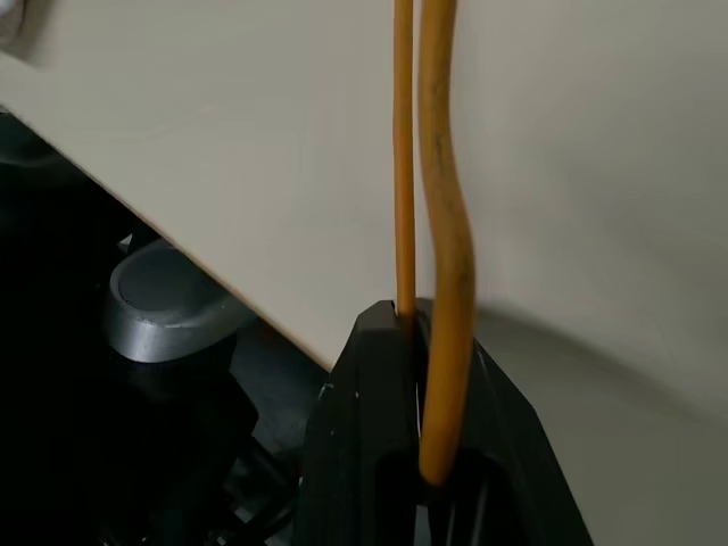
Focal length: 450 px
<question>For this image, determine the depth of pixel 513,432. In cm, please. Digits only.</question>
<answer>6.2</answer>
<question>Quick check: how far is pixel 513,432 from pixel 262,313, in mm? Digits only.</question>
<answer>82</answer>
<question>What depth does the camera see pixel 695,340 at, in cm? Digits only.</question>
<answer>8.0</answer>
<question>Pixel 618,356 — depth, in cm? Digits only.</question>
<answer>8.7</answer>
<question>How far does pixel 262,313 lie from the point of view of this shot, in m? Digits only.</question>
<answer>0.127</answer>
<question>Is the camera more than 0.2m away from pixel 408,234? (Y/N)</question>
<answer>N</answer>
